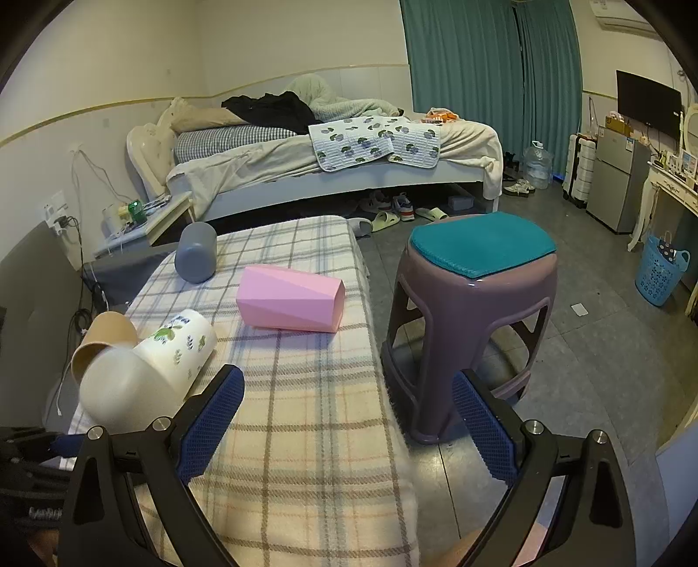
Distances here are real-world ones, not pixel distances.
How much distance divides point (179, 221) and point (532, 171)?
2859 mm

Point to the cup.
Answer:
(124, 388)

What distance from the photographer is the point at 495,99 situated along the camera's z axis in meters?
2.21

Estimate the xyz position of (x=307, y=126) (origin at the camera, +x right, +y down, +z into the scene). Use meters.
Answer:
(-0.239, -0.976, 1.347)

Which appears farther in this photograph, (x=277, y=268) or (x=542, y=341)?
(x=542, y=341)

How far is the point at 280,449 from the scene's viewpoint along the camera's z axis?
0.18m

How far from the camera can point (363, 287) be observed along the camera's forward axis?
324 mm

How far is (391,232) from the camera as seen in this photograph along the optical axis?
1490 mm

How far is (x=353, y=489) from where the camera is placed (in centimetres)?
14.8

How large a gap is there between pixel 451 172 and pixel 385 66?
1770 mm

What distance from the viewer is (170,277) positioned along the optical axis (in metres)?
0.41

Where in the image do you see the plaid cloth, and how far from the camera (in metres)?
(314,436), 0.184 metres

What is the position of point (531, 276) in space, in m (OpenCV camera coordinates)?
(0.315, -0.029, 0.385)

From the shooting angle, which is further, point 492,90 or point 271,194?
point 492,90

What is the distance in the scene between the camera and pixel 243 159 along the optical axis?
1.22 meters

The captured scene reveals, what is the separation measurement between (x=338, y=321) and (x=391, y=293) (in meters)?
0.84

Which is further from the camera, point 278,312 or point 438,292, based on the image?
point 438,292

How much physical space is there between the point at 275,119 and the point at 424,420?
1.61 m

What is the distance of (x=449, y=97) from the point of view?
7.366 feet
